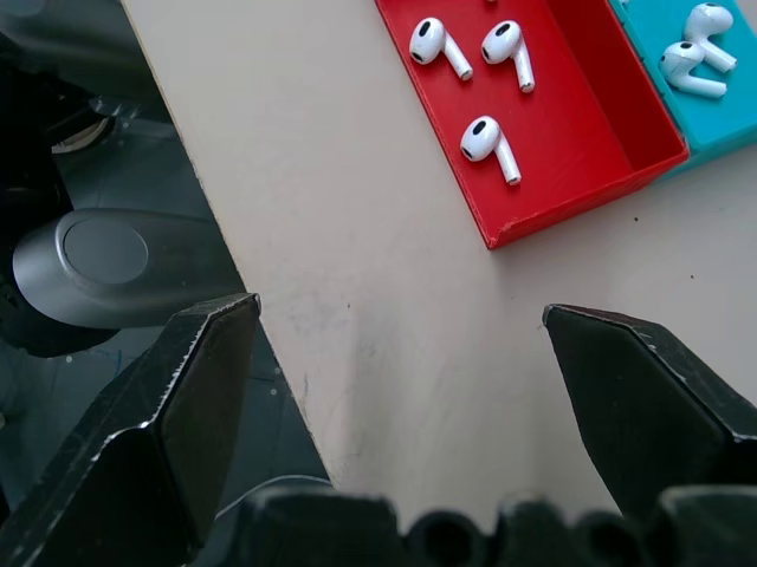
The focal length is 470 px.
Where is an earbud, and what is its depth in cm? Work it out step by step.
Pixel: (485, 138)
Edge pixels: (468, 126), (521, 179)
Size in pixels = √((521 − 468)² + (179 − 126)²) = 75 px
Physical size ≈ 3.0 cm
Distance from the camera = focal length × physical size / size in pixels = 470 × 3.0 / 75 = 18.8 cm
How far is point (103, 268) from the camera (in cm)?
33.2
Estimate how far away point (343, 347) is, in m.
0.182
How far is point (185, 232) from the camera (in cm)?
39.6
